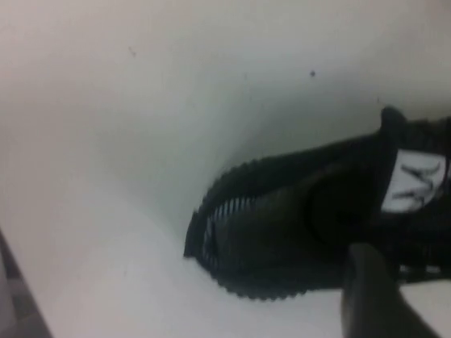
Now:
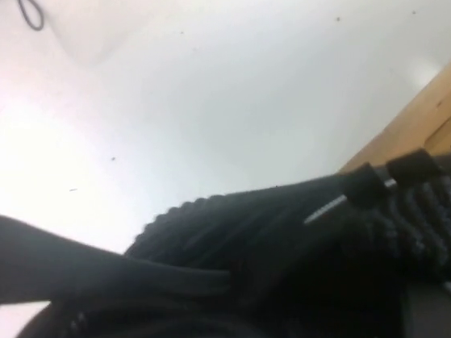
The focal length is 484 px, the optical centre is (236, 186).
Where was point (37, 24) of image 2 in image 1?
out of view
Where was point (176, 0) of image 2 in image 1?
out of view
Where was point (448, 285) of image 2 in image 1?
on the gripper
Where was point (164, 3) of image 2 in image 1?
out of view
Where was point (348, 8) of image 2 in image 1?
out of view
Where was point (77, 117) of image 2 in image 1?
out of view
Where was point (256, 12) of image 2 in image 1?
out of view
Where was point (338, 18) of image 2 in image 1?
out of view
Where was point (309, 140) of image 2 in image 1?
out of view
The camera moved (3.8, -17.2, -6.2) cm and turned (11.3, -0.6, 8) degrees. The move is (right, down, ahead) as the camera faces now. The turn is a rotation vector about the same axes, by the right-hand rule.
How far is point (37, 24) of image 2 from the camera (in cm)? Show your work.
Same point in image 1: out of view, so can't triangulate
Estimated depth ≈ 58.3 cm
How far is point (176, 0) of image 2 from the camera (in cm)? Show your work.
Same point in image 1: out of view, so can't triangulate
Estimated depth ≈ 55.6 cm
